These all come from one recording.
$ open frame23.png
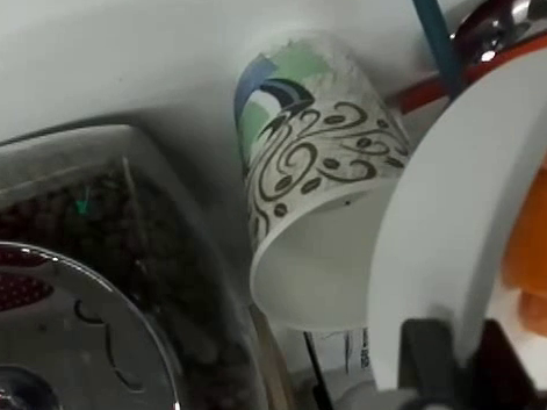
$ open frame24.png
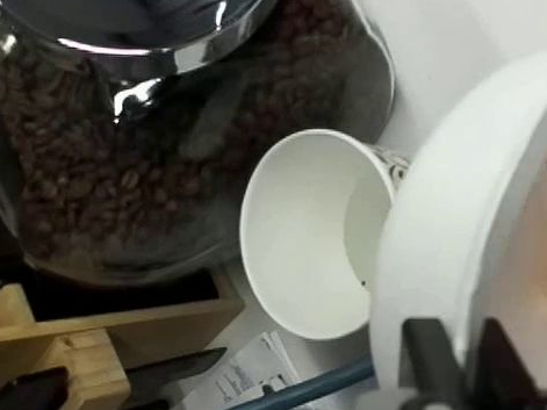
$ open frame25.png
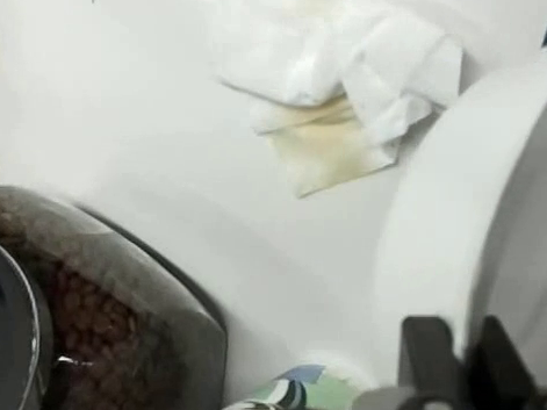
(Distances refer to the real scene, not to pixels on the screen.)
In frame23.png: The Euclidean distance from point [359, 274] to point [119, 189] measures 115 mm.
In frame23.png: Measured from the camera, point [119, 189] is 325 mm away.
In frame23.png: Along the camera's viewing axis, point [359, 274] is 377 mm out.
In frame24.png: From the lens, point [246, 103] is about 379 mm away.
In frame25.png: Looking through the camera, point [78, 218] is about 443 mm away.
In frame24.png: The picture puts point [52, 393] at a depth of 430 mm.
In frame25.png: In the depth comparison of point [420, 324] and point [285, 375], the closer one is point [420, 324].
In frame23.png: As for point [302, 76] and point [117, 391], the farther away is point [302, 76].
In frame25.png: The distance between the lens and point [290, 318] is 429 mm.
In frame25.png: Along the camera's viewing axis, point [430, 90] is 328 mm out.
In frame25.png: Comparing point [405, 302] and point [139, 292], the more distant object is point [139, 292].
